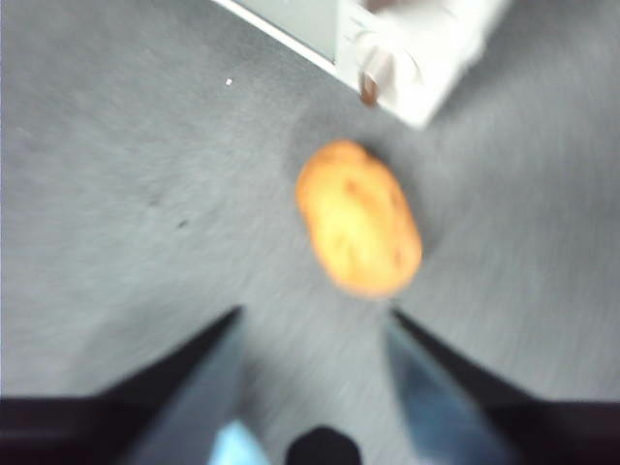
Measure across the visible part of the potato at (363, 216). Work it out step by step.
Real size: about 6.1 cm
Endpoints: (310, 237), (406, 201)
Size in the image = sqrt((406 - 310)^2 + (237 - 201)^2) = 103 px
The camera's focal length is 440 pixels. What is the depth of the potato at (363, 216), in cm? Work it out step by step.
Depth = focal length * real size / size in the image = 440 * 6.1 / 103 = 26.1 cm
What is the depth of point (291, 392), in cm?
28.1
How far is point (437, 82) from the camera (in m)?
0.224
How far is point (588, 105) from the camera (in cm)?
30.4
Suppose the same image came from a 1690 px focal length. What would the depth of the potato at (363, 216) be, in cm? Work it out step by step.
Depth = focal length * real size / size in the image = 1690 * 6.1 / 103 = 100.1 cm
